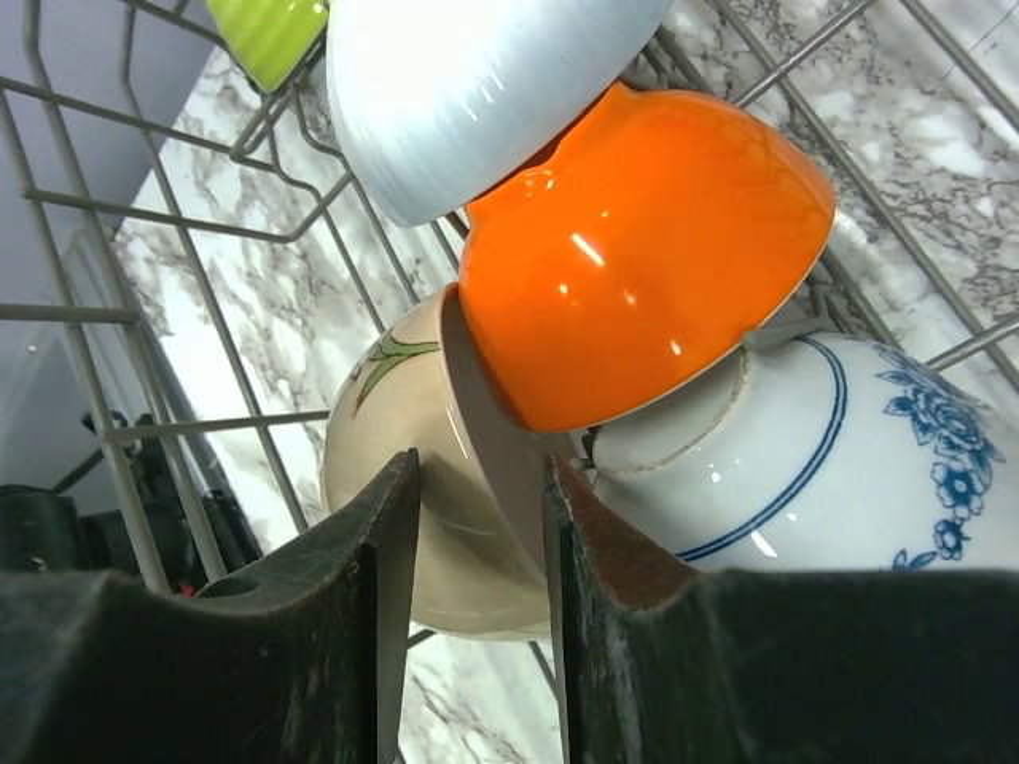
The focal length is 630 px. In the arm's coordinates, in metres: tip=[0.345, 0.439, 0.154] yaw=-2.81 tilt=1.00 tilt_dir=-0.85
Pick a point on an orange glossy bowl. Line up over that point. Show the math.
Orange glossy bowl: pixel (624, 261)
Where the gripper would land: (490, 468)
Offset right in the image ≈ 0.030 m
Offset up in the image ≈ 0.048 m
Image right, in the arm's axes = (cos(yaw), sin(yaw)) = (cos(-2.81), sin(-2.81)) = (-0.946, -0.326)
Image up, in the arm's axes = (-sin(yaw), cos(yaw)) = (0.326, -0.946)
Move = offset right · image right + offset up · image up = 0.030 · (-0.946, -0.326) + 0.048 · (0.326, -0.946) = (-0.013, -0.055) m
New position = tip + move = (0.345, 0.439) + (-0.013, -0.055) = (0.332, 0.384) m
Distance to move = √((-0.013)² + (-0.055)²) = 0.057 m
Lined up already (within 0.02 m)? 0.057 ≥ 0.02, so no
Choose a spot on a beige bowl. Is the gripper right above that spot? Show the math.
Beige bowl: pixel (416, 393)
Where the gripper would land: (490, 468)
Offset right in the image ≈ -0.020 m
Offset up in the image ≈ 0.019 m
Image right, in the arm's axes = (cos(yaw), sin(yaw)) = (cos(-2.81), sin(-2.81)) = (-0.946, -0.326)
Image up, in the arm's axes = (-sin(yaw), cos(yaw)) = (0.326, -0.946)
Move = offset right · image right + offset up · image up = -0.020 · (-0.946, -0.326) + 0.019 · (0.326, -0.946) = (0.025, -0.011) m
New position = tip + move = (0.345, 0.439) + (0.025, -0.011) = (0.370, 0.428) m
Distance to move = √(0.025² + (-0.011)²) = 0.027 m
Lined up (within 0.02 m)? 0.027 ≥ 0.02, so no
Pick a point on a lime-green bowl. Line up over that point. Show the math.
Lime-green bowl: pixel (266, 32)
Where the gripper would land: (490, 468)
Offset right in the image ≈ -0.127 m
Offset up in the image ≈ 0.165 m
Image right, in the arm's axes = (cos(yaw), sin(yaw)) = (cos(-2.81), sin(-2.81)) = (-0.946, -0.326)
Image up, in the arm's axes = (-sin(yaw), cos(yaw)) = (0.326, -0.946)
Move = offset right · image right + offset up · image up = -0.127 · (-0.946, -0.326) + 0.165 · (0.326, -0.946) = (0.174, -0.115) m
New position = tip + move = (0.345, 0.439) + (0.174, -0.115) = (0.519, 0.324) m
Distance to move = √(0.174² + (-0.115)²) = 0.209 m
Lined up already (within 0.02 m)? 0.209 ≥ 0.02, so no
